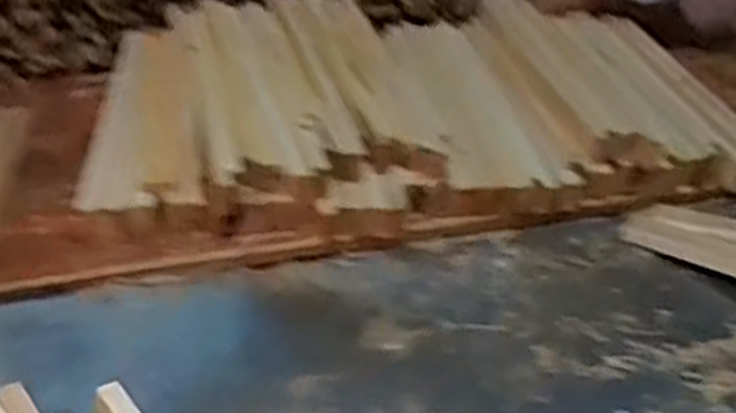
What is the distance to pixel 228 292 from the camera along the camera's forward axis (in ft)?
2.96

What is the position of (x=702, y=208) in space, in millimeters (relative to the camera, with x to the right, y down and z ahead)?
(401, 2, 1042)

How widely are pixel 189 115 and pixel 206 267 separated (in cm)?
21.8

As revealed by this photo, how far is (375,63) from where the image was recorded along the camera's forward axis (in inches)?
46.64

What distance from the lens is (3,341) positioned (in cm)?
84.1

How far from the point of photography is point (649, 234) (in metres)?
1.02

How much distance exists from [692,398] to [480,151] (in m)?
0.38

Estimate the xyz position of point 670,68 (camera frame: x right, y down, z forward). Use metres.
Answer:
(0.461, -0.210, 1.331)

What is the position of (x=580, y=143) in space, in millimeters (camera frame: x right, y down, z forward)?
(263, -78, 1084)

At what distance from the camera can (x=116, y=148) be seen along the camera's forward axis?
3.424 ft

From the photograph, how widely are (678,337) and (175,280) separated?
0.53 metres

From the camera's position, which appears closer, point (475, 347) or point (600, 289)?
point (475, 347)

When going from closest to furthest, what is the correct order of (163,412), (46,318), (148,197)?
(163,412) → (46,318) → (148,197)

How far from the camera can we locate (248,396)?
790 millimetres

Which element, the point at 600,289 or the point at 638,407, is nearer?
the point at 638,407

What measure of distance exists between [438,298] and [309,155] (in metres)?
0.21

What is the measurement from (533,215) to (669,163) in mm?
181

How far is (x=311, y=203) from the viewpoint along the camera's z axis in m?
0.96

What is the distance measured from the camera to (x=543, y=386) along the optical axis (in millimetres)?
837

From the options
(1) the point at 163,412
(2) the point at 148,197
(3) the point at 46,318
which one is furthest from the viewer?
(2) the point at 148,197

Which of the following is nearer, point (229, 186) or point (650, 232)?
point (229, 186)

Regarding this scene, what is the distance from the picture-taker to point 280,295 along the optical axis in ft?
2.96

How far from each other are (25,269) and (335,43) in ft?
1.79
